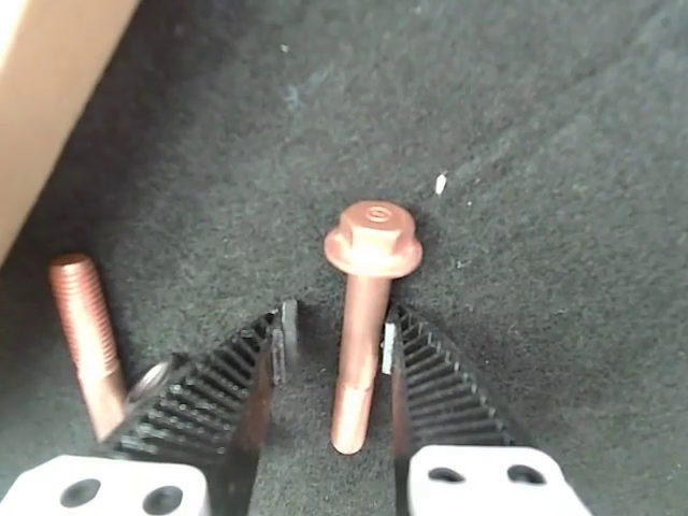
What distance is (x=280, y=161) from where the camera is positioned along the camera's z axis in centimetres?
12.6

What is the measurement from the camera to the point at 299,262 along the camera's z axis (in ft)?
0.459

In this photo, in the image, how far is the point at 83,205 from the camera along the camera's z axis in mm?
134

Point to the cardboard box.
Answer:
(43, 97)

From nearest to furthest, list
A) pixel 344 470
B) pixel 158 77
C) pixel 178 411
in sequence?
1. pixel 178 411
2. pixel 158 77
3. pixel 344 470

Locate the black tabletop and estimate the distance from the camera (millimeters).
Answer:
(538, 161), 123 millimeters

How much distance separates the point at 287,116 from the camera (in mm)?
121

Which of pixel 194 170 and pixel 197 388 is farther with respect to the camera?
pixel 194 170

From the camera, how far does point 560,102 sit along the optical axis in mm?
116

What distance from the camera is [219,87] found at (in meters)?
0.119

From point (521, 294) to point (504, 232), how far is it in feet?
0.067

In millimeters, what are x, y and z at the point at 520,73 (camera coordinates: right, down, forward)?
(43, -41, 114)

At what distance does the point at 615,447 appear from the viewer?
16.5 cm

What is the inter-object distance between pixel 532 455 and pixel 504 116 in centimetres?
7.7

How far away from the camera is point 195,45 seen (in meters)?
0.115

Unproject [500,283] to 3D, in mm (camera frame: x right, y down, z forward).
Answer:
(47, 9, 139)

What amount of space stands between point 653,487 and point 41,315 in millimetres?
215

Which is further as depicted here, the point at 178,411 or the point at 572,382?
the point at 572,382
